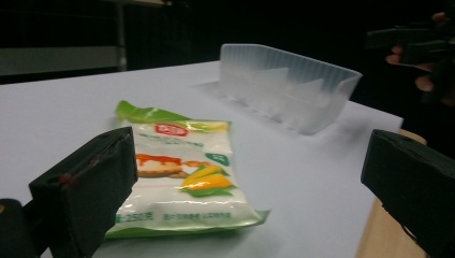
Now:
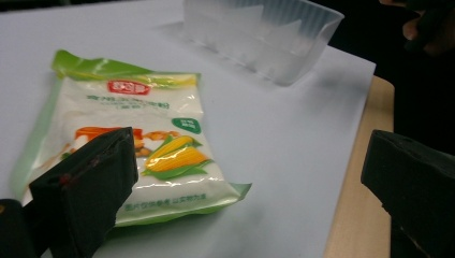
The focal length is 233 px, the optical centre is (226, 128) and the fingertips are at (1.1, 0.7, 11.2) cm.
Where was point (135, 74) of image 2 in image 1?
[177, 120]
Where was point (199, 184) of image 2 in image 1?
[225, 204]
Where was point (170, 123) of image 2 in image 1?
[203, 155]
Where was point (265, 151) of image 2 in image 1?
[288, 188]
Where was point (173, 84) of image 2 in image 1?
[207, 128]
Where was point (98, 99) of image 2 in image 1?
[147, 136]
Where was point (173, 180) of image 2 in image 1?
[203, 198]
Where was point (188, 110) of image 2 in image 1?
[219, 149]
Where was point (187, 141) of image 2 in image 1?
[216, 169]
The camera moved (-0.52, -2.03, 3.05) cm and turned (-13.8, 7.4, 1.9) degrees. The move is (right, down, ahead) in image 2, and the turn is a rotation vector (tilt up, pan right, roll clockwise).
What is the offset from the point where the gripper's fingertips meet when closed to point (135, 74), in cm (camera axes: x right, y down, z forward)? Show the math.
Same point in image 1: (177, 120)
Lens distortion: small
With the camera's turn undone = (177, 120) rotated by (13.8, -7.4, -1.9) degrees = (141, 63)
Disparity in y = 63 - 74 = -11 px
Pixels from centre = 63 - 128 = -65 px
Depth = (focal length * move down - pixels from centre * move ahead) / disparity = (233 * (-2.03) - (-65) * 3.05) / (-11) = (-472.99 - (-198.25)) / (-11) = -274.74 / (-11) = 25.0 cm
Right of the camera = (x - centre x) * depth / focal length = (135 - 226) * 25.0 / 233 = -9.8 cm
Down from the camera = (y - centre y) * depth / focal length = (74 - 128) * 25.0 / 233 = -5.8 cm
From the fingertips = (right, down, depth) - fingertips = (-9.8, -5.8, 25.0) - (1.1, 0.7, 11.2) = (-10.9, -6.5, 13.8) cm
Would closing now pinch that exact spot? no
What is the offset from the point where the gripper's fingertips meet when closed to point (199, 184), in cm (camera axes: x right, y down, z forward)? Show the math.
Same point in image 1: (225, 204)
Lens distortion: small
With the camera's turn undone = (225, 204) rotated by (13.8, -7.4, -1.9) degrees = (197, 146)
Disparity in y = 146 - 184 = -38 px
Pixels from centre = 146 - 128 = 18 px
Depth = (focal length * move down - pixels from centre * move ahead) / disparity = (233 * (-2.03) - 18 * 3.05) / (-38) = (-472.99 - 54.9) / (-38) = -527.89 / (-38) = 13.9 cm
Right of the camera = (x - centre x) * depth / focal length = (199 - 226) * 13.9 / 233 = -1.6 cm
Down from the camera = (y - centre y) * depth / focal length = (184 - 128) * 13.9 / 233 = 3.3 cm
From the fingertips = (right, down, depth) - fingertips = (-1.6, 3.3, 13.9) - (1.1, 0.7, 11.2) = (-2.7, 2.6, 2.7) cm
Would closing now pinch that exact spot? no
